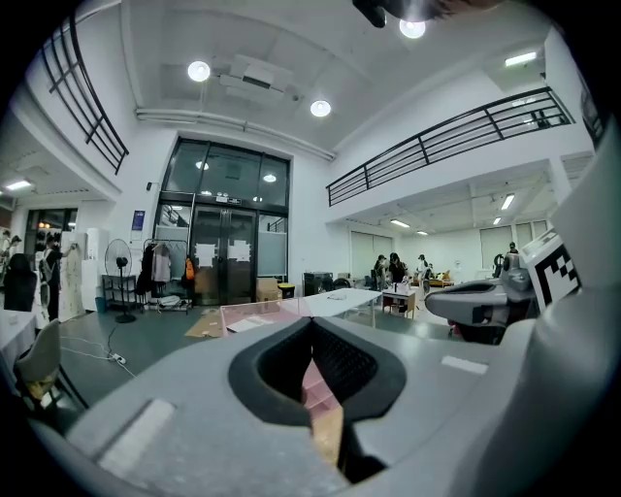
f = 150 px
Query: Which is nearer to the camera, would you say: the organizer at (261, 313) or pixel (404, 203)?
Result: organizer at (261, 313)
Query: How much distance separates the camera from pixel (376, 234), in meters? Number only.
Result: 6.063
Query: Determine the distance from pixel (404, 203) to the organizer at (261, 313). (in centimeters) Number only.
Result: 360.7
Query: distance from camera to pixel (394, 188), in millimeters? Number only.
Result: 2758
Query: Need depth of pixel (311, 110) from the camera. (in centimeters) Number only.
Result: 297.1
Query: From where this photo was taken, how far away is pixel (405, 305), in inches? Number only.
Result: 103.7
